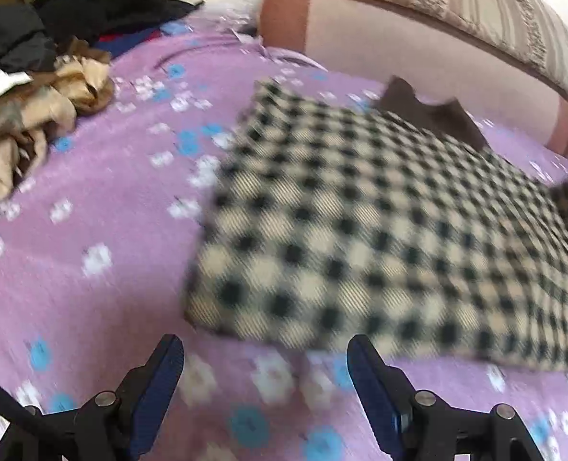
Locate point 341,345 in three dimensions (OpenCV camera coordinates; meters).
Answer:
(0.031, 0.060, 0.147)

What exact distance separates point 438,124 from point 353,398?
1.192 ft

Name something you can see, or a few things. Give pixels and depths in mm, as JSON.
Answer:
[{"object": "folded checked garment", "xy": [388, 239], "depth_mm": 176}, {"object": "sofa", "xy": [365, 33], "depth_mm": 459}, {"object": "purple flowered bedspread", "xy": [86, 211], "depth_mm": 210}]

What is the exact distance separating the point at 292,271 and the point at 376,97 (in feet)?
1.25

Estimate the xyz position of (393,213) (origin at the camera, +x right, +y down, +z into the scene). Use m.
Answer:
(0.073, -0.012, 0.187)

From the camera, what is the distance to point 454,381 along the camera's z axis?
5.95 inches

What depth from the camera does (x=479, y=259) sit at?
7.47 inches

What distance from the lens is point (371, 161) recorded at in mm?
228

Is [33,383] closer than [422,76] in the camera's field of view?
Yes

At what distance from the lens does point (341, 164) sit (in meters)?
0.21

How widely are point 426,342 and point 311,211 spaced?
0.10 meters

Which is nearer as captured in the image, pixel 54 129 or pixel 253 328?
pixel 253 328

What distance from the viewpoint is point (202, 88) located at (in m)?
0.37

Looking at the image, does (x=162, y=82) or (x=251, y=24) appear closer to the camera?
(x=162, y=82)

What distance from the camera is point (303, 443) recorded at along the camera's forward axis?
12.3 cm

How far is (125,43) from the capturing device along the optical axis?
1.410 ft

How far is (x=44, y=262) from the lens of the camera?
17.2cm

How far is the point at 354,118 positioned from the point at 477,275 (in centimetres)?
18.6
